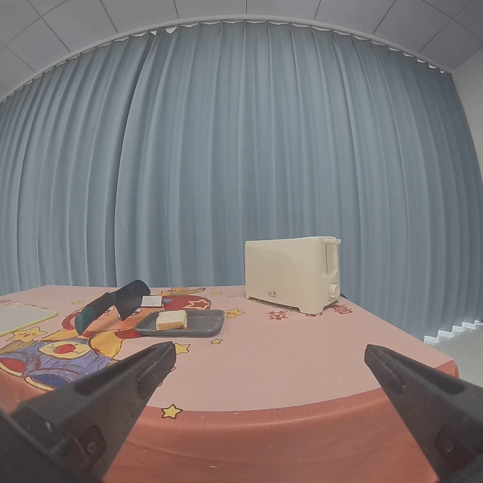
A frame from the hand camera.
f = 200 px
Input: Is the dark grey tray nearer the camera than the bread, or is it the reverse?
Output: The bread.
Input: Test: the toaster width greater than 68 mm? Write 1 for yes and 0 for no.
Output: 1
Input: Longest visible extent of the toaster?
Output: 236 mm.
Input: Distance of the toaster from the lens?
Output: 423 mm.
